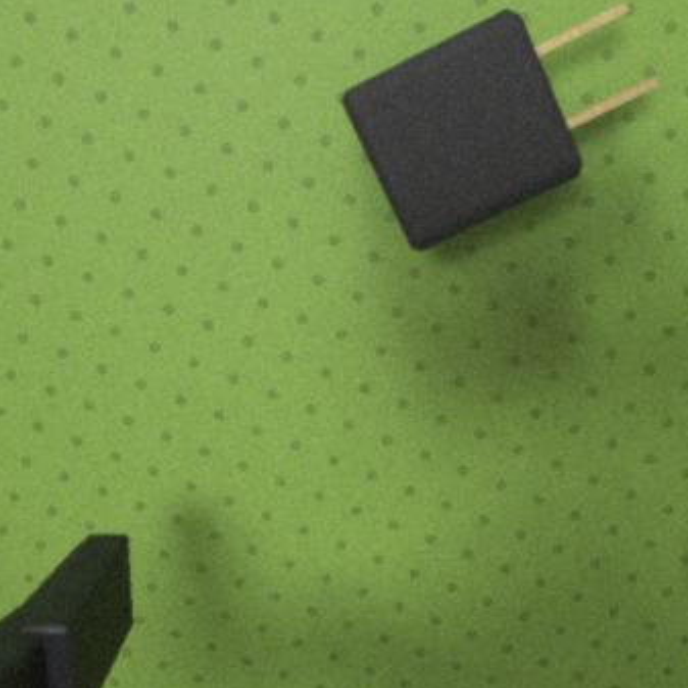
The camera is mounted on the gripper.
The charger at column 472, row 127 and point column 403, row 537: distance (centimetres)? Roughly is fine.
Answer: roughly 8 centimetres
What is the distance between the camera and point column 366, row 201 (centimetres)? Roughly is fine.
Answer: roughly 15 centimetres
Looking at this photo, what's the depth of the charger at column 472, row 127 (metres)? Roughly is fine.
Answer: roughly 0.12 metres
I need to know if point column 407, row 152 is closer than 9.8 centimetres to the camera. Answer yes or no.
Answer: no
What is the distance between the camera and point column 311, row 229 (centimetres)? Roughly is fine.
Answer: roughly 15 centimetres
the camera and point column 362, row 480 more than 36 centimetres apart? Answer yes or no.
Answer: no
